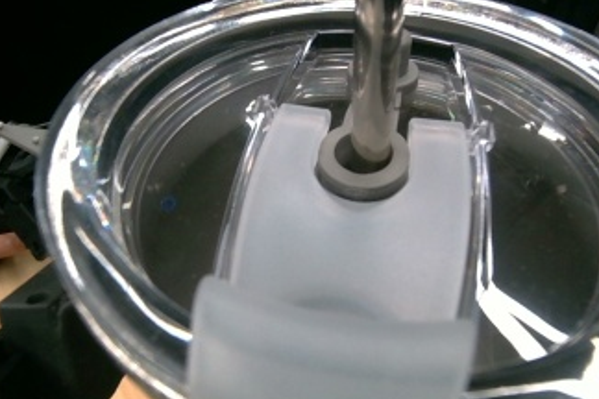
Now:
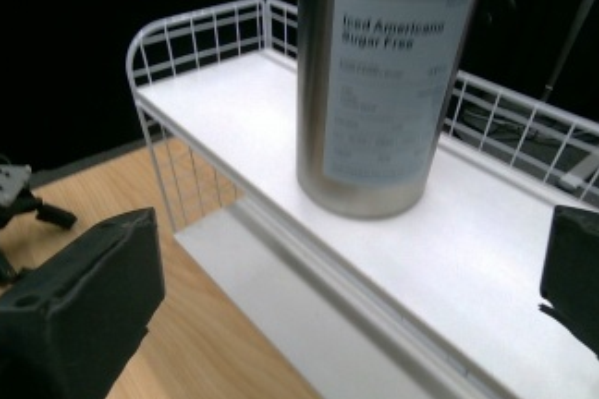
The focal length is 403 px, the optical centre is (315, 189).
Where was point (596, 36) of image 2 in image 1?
out of view
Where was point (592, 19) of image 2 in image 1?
out of view
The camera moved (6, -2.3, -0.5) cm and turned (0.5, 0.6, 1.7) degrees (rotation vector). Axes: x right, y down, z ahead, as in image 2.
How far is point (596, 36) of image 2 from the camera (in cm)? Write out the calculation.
Same point in image 1: out of view, so can't triangulate
Depth ≈ 169.3 cm
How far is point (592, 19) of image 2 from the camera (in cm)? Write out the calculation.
Same point in image 1: out of view, so can't triangulate
Depth ≈ 167.2 cm
